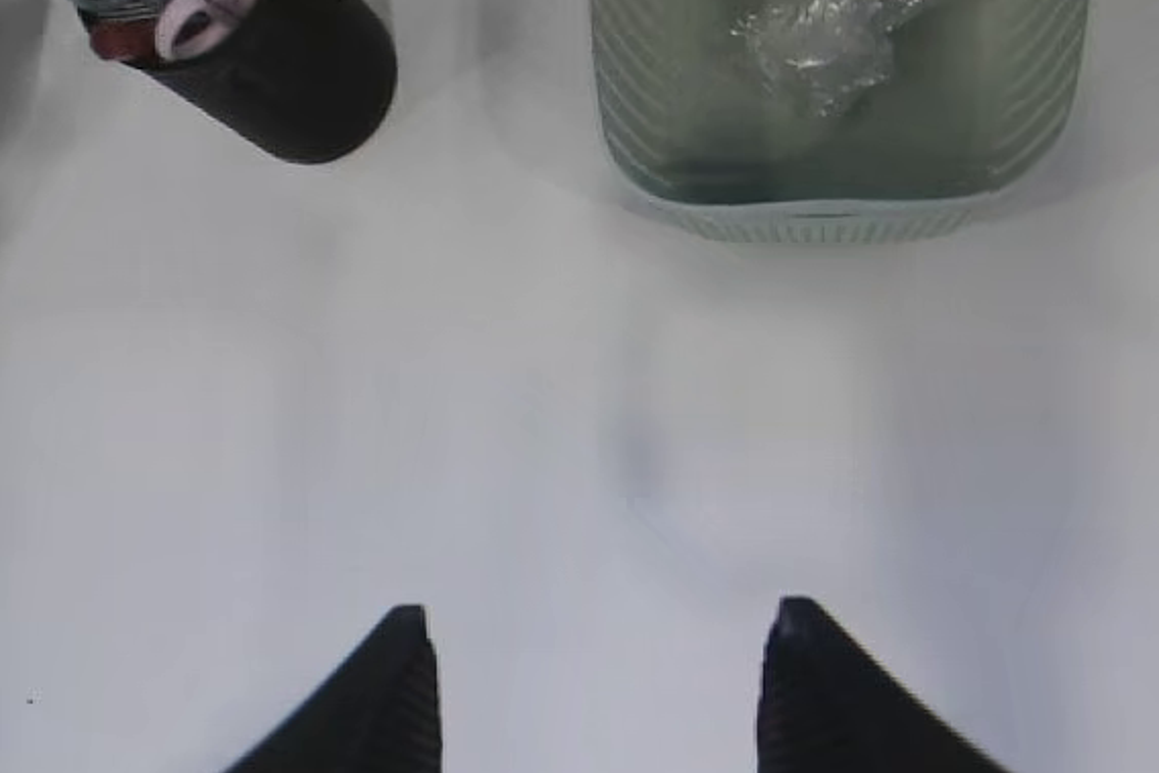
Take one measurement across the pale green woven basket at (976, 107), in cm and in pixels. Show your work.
Actual size ~ 14.7 cm
Opposite edges: (600, 106), (1072, 106)
Size in pixels = 1072 - 600 = 472 px
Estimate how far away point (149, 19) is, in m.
0.35
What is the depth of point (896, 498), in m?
0.39
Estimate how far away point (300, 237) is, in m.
0.45
